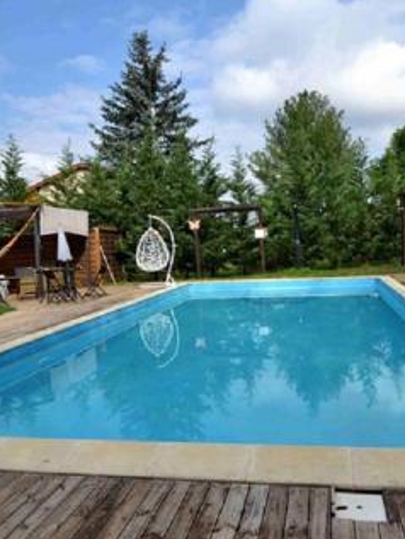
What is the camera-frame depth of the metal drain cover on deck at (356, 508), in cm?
190.1
